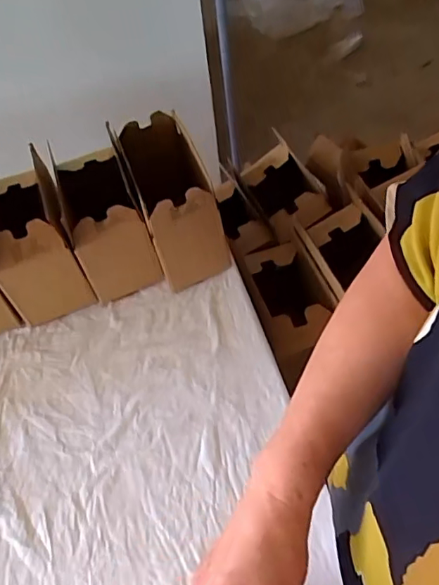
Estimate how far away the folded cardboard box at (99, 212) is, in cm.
85.0
